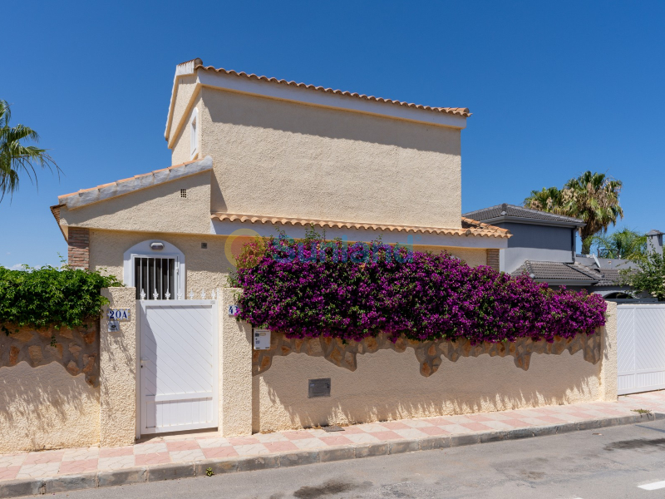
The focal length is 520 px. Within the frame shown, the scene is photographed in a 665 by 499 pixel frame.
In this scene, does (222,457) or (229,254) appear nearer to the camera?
(222,457)

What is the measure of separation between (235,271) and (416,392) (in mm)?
4027

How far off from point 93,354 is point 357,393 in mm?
3996

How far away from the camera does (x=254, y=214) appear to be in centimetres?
1097

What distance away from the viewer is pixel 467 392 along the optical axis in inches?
369

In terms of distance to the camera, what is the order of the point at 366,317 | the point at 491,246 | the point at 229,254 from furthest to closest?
the point at 491,246
the point at 229,254
the point at 366,317

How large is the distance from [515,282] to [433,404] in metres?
2.73

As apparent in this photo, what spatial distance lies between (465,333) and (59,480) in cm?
641

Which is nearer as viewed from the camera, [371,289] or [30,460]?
[30,460]

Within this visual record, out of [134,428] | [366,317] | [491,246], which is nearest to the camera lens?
[134,428]

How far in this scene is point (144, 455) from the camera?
6.48m

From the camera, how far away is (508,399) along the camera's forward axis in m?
9.78

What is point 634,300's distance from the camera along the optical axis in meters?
15.1

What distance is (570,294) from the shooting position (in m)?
10.5

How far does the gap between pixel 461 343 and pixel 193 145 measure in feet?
23.8

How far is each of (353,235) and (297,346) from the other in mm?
3679

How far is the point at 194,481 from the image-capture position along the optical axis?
603 cm

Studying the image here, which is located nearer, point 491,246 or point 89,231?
point 89,231

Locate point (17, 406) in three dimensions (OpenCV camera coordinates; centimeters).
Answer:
(-391, 195, 646)

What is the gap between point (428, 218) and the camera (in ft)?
42.4

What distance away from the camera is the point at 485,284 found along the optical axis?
937cm

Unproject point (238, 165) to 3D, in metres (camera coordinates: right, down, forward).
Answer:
(-1.97, -1.77, 10.98)

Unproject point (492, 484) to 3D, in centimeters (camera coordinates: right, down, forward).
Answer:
(183, 268, 602)
